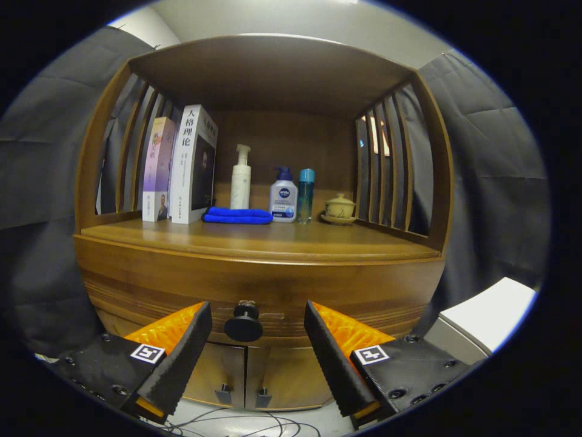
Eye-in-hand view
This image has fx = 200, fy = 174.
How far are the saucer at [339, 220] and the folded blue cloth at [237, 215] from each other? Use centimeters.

23.5 cm

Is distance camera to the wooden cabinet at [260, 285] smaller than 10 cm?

nope

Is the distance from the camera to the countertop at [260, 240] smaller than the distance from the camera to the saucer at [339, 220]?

yep

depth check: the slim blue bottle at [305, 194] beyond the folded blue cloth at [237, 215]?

yep

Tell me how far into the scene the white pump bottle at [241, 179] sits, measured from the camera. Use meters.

0.424 m

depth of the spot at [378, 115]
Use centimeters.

40.2 cm

